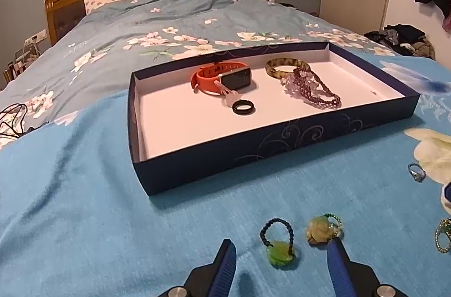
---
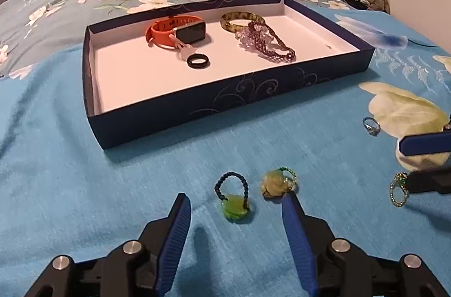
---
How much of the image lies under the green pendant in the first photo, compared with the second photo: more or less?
less

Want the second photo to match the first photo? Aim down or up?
up

